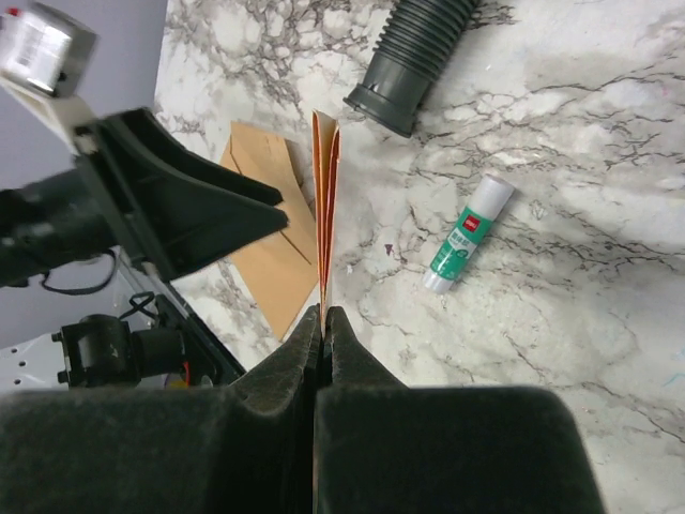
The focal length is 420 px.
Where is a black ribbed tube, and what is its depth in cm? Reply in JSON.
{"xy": [420, 36], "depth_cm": 26.1}
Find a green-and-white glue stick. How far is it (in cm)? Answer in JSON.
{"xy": [493, 192], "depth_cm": 25.0}
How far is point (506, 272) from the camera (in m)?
0.263
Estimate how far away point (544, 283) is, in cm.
24.8
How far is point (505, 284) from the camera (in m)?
0.264
